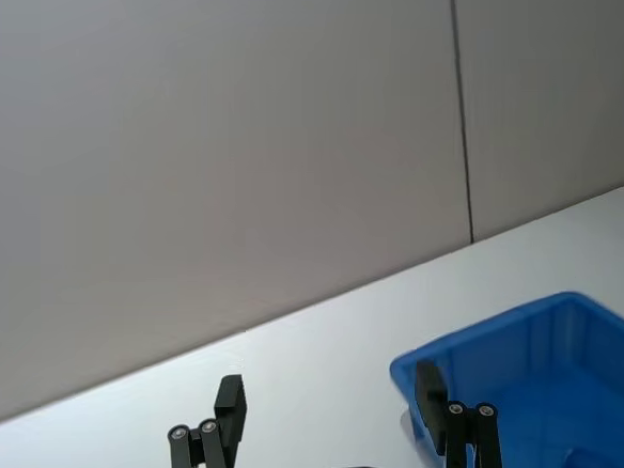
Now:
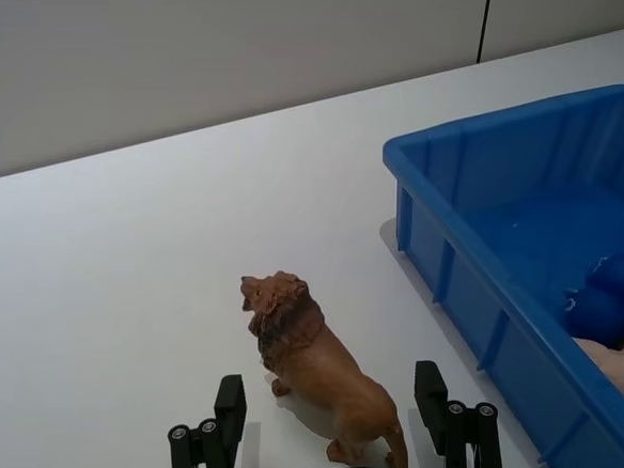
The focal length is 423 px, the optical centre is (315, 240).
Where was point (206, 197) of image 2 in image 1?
[260, 395]
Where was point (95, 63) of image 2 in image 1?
[173, 289]
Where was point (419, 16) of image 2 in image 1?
[416, 218]
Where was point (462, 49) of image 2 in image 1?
[456, 234]
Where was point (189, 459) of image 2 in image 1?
on the gripper
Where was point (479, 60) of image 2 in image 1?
[472, 239]
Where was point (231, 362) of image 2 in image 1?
out of view
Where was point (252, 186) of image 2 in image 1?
[295, 382]
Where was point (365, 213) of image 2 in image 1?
[387, 403]
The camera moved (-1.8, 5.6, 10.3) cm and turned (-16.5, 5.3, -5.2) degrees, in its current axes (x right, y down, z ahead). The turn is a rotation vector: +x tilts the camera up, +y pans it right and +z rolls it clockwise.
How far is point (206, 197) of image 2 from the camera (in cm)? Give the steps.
In image 1: (260, 395)
Lens distortion: small
Without the rotation = (260, 395) rotated by (16.5, -5.3, 5.2) degrees = (216, 261)
Disparity in y = 261 − 197 = 64 px
Pixels from centre = 261 − 240 = 21 px
Depth = (focal length × move down − pixels from centre × move ahead) ÷ disparity = (423 × 5.6 − 21 × 10.3) ÷ 64 = (2368.8 − 216.3) ÷ 64 = 2152.5 ÷ 64 = 33.6 cm
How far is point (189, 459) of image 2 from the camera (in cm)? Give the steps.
In image 1: it moves with the camera, so can't triangulate
Depth by eye ≈ 13.9 cm
